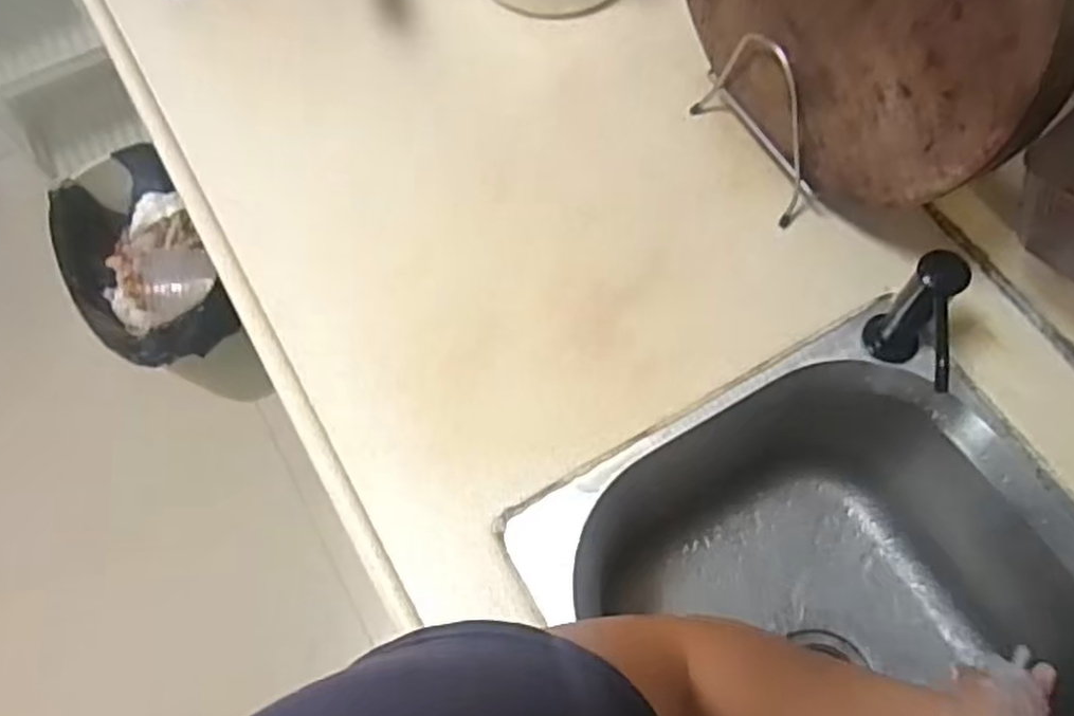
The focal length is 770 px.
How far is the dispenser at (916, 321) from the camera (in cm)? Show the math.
Edge pixels: (961, 255), (934, 389)
True size ≈ 10.5 cm
Apparent size = √((961 − 934)² + (389 − 255)²) = 137 px
Depth = focal length × true size ÷ apparent size = 770 × 10.5 ÷ 137 = 59.0 cm
